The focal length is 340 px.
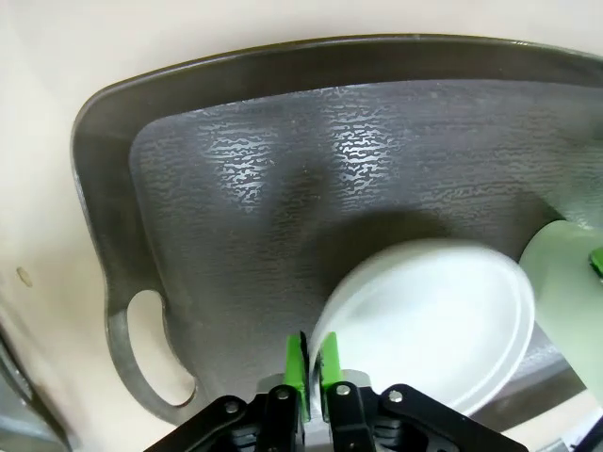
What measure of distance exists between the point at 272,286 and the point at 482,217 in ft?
0.401

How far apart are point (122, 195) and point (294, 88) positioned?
96 millimetres

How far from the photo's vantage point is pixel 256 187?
0.161 metres

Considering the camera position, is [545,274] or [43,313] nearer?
[545,274]

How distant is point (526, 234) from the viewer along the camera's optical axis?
178 millimetres

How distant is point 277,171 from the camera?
15.8 cm

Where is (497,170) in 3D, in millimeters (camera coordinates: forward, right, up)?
(163, 108, 33)

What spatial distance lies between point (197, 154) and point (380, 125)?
3.43 inches

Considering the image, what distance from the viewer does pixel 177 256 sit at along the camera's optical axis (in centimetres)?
17.2

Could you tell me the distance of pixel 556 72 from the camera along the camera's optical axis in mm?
136

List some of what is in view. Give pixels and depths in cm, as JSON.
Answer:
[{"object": "tray", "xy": [236, 198], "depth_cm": 16.2}, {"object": "bowl", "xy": [433, 320], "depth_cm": 16.1}]

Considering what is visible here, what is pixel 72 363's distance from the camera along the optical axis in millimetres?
203

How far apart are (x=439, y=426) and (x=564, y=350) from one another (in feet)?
0.394

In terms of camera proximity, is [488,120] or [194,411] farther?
[194,411]

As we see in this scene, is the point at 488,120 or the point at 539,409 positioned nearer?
the point at 488,120

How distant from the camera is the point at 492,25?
0.138 metres

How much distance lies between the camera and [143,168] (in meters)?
0.154

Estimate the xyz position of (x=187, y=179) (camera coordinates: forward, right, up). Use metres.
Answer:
(0.158, -0.054, 0.025)
